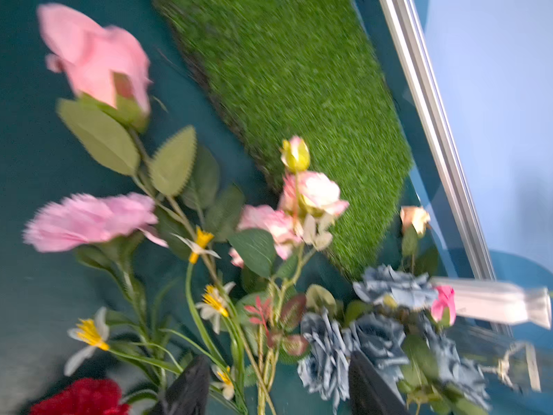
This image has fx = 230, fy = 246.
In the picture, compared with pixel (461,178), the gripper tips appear lower.
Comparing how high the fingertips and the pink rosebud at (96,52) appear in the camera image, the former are lower.
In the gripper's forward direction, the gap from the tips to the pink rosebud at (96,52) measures 4.0 in.
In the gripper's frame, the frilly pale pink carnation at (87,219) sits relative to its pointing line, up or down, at 1.2 in up.
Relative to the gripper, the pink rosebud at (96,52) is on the left.
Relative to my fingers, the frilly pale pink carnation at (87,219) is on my left.
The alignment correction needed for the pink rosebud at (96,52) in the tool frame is 4.2 in left and 4.3 in up.
